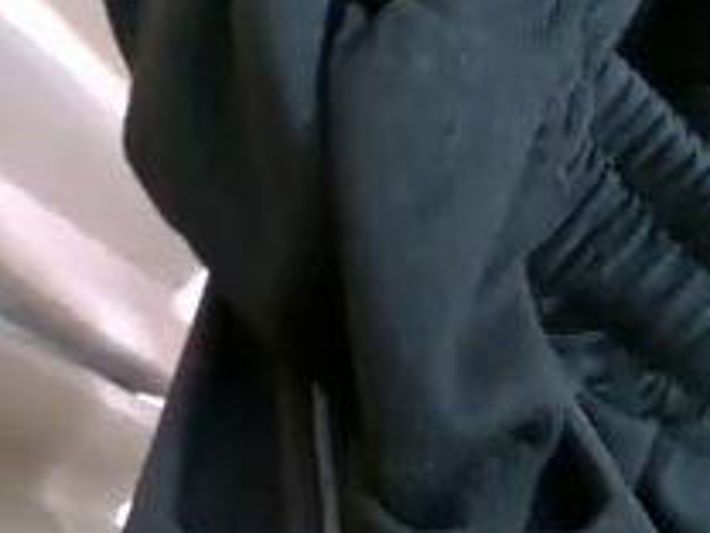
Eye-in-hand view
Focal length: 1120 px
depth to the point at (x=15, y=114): 87 cm.
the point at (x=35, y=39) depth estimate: 87 cm.
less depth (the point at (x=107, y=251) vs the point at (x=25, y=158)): The point at (x=25, y=158).
